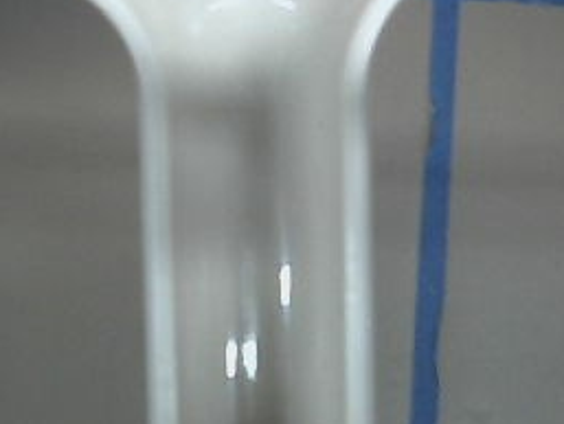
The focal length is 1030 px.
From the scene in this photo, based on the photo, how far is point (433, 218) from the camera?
36.9 centimetres

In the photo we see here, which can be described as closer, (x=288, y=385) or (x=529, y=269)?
(x=288, y=385)

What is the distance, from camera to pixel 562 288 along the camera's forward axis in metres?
0.368

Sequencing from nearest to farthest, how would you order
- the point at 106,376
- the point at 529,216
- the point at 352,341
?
the point at 352,341
the point at 106,376
the point at 529,216

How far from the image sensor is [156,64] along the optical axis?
151 millimetres

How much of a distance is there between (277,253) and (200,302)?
13mm

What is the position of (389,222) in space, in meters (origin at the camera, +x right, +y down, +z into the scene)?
(0.038, 0.004, 0.368)

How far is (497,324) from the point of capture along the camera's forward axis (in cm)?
36.3

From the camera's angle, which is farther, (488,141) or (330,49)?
(488,141)

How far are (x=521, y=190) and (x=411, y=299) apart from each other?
56 millimetres

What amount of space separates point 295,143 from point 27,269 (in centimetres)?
22.3

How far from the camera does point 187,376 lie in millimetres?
149

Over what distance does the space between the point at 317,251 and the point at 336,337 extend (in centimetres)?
1.3

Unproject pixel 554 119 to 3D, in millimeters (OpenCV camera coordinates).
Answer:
(96, -32, 381)

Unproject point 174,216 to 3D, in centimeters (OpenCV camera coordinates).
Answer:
(-1.6, 0.1, 15.0)

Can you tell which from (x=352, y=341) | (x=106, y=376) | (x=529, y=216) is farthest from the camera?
(x=529, y=216)

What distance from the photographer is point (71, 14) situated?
37.2 centimetres

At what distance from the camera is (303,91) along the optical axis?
15.1cm

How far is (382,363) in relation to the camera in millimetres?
357

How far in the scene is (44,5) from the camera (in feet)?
1.221

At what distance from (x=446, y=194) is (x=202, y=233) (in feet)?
0.761

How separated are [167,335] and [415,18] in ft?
0.858
